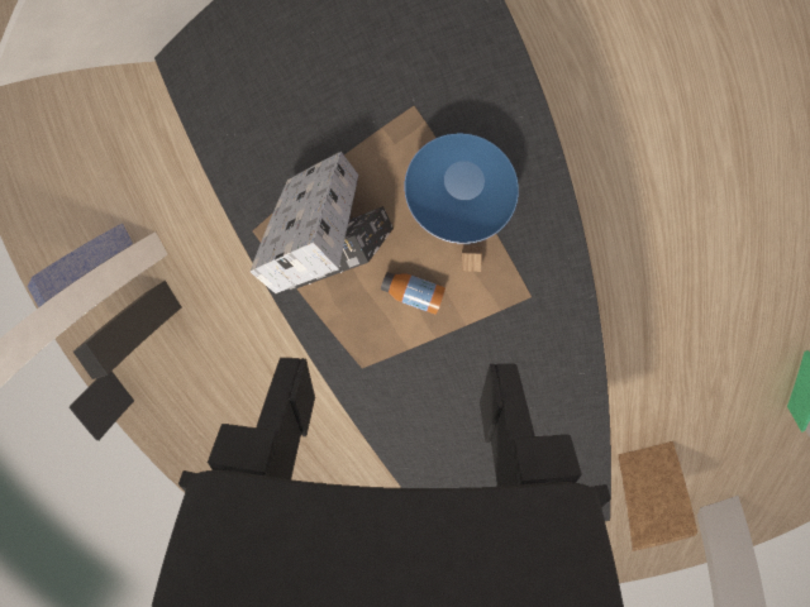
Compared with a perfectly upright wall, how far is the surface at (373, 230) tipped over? ~0°.
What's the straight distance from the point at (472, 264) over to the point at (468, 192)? ~100 mm.
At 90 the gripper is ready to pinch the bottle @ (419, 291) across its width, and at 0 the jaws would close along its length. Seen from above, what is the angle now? ~14°.
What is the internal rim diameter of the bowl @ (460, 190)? ~136 mm.
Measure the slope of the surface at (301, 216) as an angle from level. ~65°.
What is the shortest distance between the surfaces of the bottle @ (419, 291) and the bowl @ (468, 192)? ~96 mm.
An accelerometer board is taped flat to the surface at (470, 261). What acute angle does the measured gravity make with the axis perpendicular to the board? ~1°.
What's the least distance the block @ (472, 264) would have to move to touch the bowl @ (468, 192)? ~37 mm.
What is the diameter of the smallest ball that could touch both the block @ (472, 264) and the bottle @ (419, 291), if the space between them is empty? ~43 mm.
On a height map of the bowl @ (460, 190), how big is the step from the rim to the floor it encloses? ~57 mm.
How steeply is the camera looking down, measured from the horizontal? ~56°.
